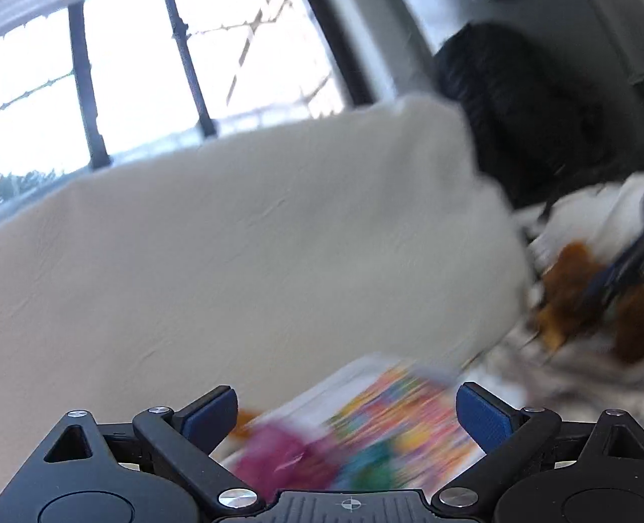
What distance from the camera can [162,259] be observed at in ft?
1.49

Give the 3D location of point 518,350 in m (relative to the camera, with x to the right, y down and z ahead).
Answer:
(0.313, 0.137, 0.528)

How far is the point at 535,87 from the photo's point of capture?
0.62 meters

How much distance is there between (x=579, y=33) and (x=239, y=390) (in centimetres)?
96.2

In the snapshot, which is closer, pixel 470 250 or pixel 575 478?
pixel 575 478

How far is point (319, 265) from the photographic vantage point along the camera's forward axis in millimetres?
506

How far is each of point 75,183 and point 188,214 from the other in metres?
0.19

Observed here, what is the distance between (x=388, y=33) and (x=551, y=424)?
1.28 m

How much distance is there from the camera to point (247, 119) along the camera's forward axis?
3.506 feet

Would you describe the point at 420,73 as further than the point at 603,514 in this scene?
Yes

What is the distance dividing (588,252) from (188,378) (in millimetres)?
603

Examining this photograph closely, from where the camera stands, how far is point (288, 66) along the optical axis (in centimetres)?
113.3

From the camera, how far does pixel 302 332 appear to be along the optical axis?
0.47 meters

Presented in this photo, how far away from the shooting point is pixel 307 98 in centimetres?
115.4

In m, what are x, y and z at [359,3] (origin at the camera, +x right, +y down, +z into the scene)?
(0.109, -0.878, 1.043)

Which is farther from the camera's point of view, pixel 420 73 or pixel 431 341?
pixel 420 73

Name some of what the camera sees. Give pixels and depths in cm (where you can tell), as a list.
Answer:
- window [132,68]
- brown plush toy [584,294]
- colourful picture book [384,435]: 24.7 cm
- black bag [534,108]: 61.7 cm
- large cream pillow [233,258]: 47.8 cm

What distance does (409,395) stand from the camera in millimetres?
274
